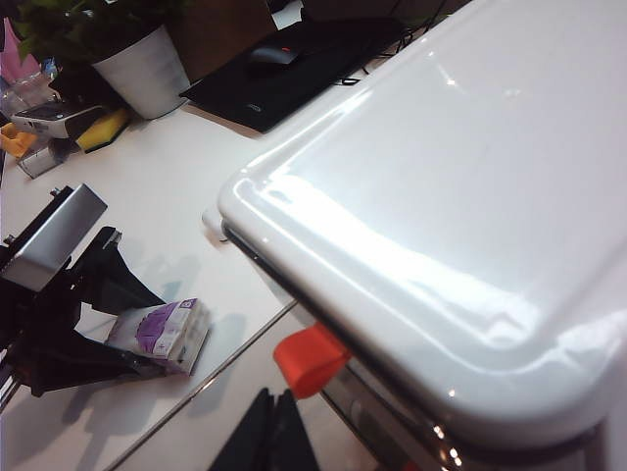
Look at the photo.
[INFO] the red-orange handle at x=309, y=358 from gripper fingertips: 1.1 in.
